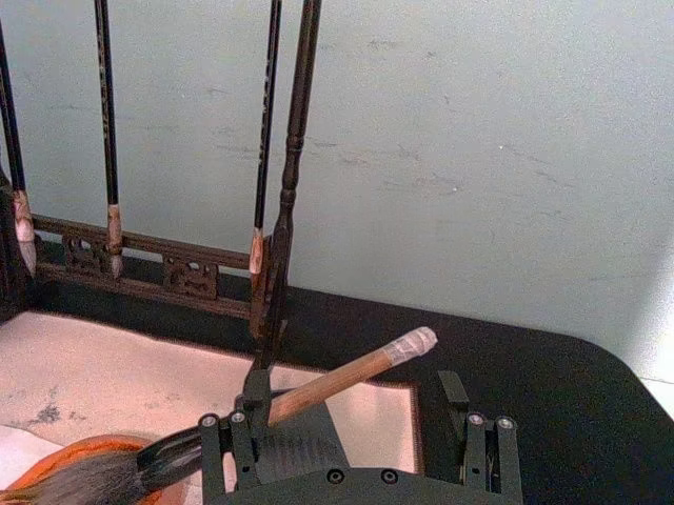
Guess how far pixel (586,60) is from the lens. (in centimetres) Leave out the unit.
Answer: 39.5
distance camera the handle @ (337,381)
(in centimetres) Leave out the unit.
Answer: 23.3
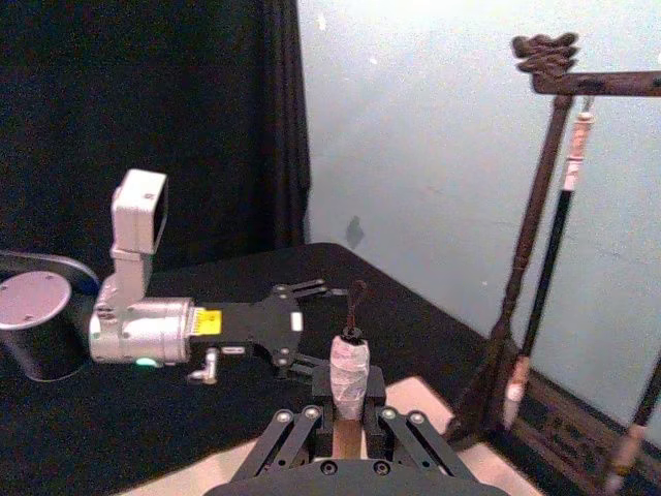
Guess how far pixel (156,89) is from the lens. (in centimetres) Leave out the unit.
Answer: 79.3
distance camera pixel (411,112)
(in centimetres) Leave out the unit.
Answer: 62.6
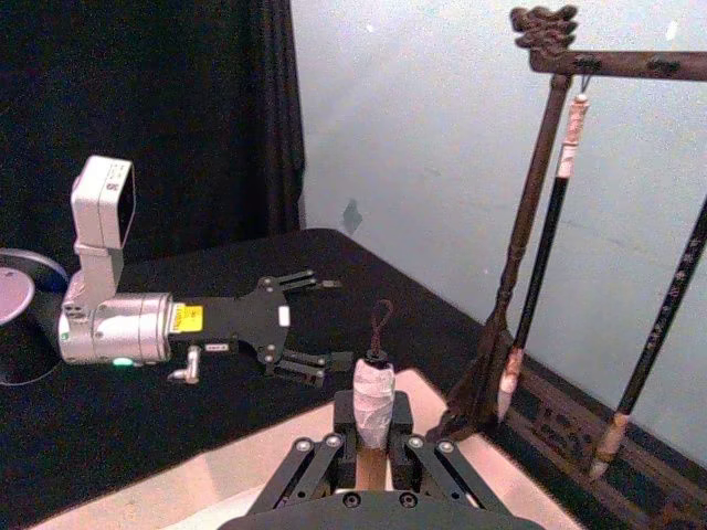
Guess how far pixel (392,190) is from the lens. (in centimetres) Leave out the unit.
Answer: 71.1
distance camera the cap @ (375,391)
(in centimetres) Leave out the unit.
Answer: 13.6
